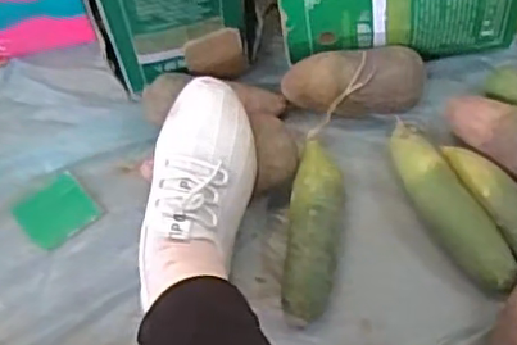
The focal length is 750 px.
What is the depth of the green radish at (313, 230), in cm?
75.2
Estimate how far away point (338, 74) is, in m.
0.778
